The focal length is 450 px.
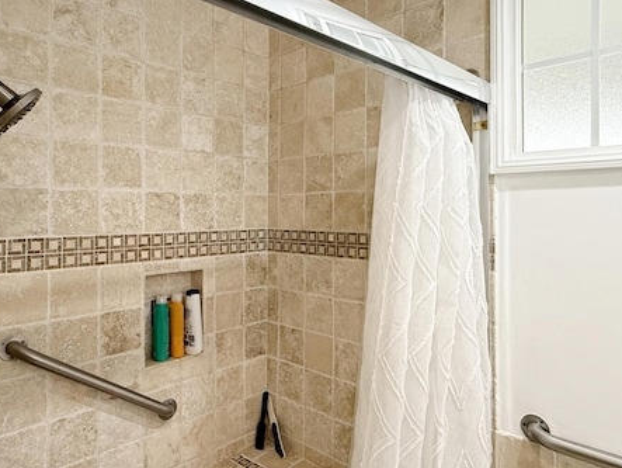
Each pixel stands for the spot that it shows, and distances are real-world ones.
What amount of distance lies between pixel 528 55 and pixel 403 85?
461mm

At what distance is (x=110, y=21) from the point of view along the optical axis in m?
1.33

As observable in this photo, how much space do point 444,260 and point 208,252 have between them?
877 mm

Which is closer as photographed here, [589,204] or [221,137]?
[589,204]

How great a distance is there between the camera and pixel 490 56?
1.28m

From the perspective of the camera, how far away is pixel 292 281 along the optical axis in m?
1.80

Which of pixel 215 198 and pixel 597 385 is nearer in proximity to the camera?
pixel 597 385

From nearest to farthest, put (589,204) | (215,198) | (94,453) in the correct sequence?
(589,204) < (94,453) < (215,198)

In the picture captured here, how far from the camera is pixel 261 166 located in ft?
6.00

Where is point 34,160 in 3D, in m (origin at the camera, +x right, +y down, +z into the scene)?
(-0.76, -0.20, 1.20)

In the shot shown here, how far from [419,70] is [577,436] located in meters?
0.99

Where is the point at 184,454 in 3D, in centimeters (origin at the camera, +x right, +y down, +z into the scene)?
(-44, 76, 161)

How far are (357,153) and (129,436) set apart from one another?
1.18 m

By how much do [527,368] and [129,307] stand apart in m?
1.17

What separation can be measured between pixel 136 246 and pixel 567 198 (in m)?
1.25

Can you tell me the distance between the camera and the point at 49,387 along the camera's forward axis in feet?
4.17

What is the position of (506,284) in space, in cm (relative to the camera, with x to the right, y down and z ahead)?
(54, 14, 130)

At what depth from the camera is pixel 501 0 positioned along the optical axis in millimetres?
1250

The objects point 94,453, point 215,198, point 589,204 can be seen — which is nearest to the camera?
point 589,204

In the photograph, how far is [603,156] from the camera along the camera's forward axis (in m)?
1.11

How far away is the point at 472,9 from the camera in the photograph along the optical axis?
1.31 meters

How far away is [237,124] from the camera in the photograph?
1722 mm

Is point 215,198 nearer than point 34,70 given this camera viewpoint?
No
